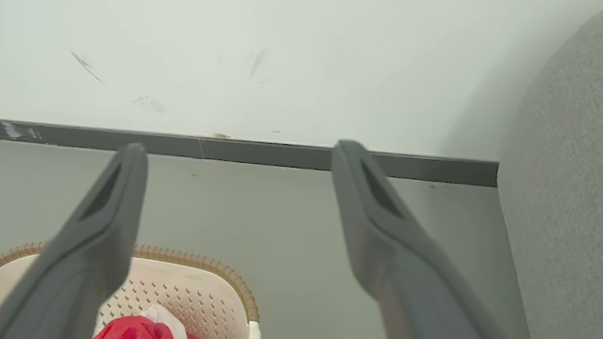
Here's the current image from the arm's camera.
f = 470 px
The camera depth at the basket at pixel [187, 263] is 430 mm.
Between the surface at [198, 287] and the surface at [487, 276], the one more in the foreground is the surface at [198, 287].
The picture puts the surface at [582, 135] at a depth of 385 mm.
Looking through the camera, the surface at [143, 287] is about 451 mm away.
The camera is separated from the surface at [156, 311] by 461 mm.
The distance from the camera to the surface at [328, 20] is 527 mm.
